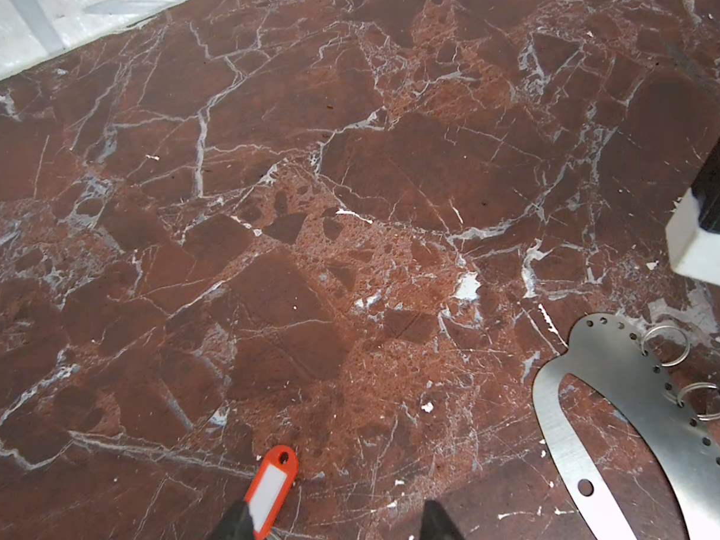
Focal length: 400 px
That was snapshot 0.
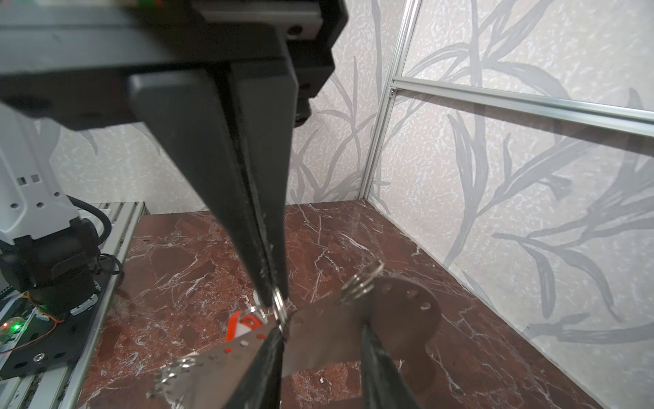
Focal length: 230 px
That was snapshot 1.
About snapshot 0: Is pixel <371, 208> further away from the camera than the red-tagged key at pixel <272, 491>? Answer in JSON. {"value": true}
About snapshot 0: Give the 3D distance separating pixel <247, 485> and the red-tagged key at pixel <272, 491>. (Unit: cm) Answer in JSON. {"value_cm": 1.8}
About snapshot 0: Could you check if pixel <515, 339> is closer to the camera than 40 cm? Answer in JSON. {"value": true}
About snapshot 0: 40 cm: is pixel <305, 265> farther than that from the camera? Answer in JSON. {"value": false}
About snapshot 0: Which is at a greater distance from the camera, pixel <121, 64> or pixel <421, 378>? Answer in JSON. {"value": "pixel <121, 64>"}
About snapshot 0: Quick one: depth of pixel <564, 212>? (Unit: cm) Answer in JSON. {"value_cm": 28.9}
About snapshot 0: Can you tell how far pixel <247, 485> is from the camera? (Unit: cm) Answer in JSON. {"value_cm": 21.4}
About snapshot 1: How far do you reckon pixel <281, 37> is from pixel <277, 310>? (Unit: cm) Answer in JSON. {"value_cm": 8.9}
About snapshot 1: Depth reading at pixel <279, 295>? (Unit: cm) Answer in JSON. {"value_cm": 8.9}
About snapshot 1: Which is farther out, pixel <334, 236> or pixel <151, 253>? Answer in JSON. {"value": "pixel <334, 236>"}
